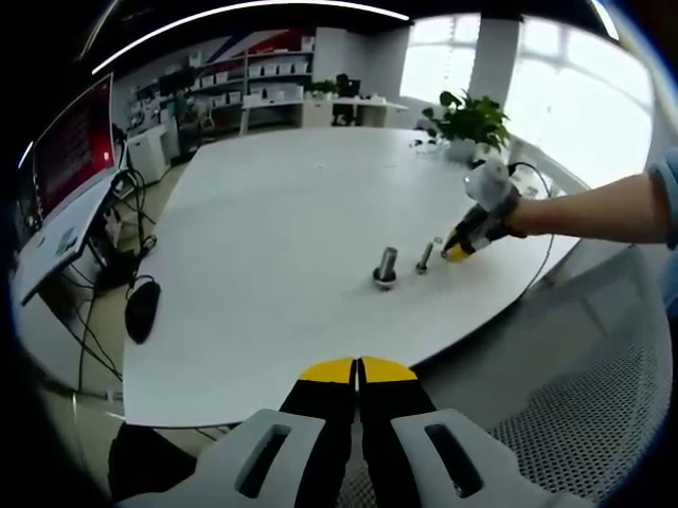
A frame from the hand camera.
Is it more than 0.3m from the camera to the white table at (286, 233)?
Yes
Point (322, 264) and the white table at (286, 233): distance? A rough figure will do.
Approximately 0.11m.
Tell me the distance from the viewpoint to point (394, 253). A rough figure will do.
0.30m from the camera.
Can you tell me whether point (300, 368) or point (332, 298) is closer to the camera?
That would be point (300, 368).
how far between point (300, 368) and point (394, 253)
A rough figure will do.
They're about 0.19m apart.
